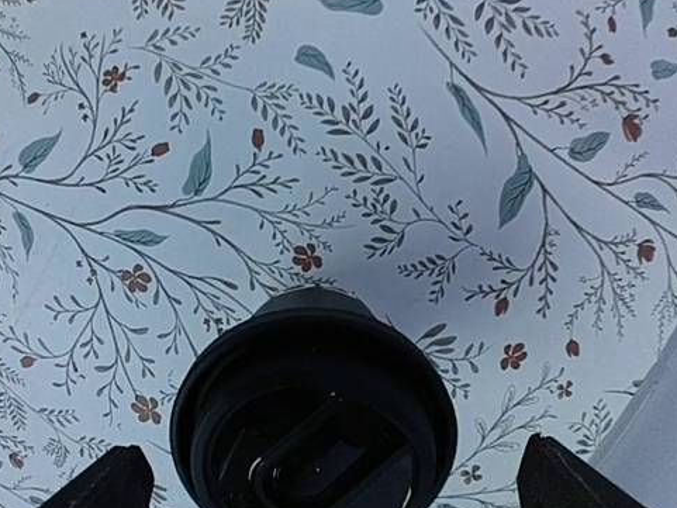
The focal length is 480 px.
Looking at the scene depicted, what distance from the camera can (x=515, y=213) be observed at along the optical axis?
0.790 feet

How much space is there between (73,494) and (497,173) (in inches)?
8.97

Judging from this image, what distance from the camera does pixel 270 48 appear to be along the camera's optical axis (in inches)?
8.72

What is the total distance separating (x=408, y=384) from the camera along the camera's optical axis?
0.128 m

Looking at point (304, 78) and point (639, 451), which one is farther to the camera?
point (639, 451)

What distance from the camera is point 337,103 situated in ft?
0.747

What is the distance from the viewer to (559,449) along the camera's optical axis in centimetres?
8.4

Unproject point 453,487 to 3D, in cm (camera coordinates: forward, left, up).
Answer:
(26.5, -7.1, -14.3)

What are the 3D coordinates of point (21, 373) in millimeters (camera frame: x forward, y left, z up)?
(240, 189, -75)

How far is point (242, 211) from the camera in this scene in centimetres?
23.3

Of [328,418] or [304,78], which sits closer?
[328,418]

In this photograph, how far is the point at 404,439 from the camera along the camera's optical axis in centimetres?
12.1

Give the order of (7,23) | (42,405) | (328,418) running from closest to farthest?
1. (328,418)
2. (7,23)
3. (42,405)

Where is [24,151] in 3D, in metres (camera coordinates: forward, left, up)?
(0.221, 0.173, 0.055)

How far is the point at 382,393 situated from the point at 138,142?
179mm

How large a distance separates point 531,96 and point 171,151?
0.623 ft

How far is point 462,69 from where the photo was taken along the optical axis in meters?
0.228

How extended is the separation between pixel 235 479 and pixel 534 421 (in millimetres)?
202

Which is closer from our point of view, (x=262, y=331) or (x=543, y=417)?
(x=262, y=331)

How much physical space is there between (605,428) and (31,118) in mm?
393

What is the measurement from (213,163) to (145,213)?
4.4cm

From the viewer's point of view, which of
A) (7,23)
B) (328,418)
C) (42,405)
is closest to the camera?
(328,418)

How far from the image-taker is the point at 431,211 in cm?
23.8
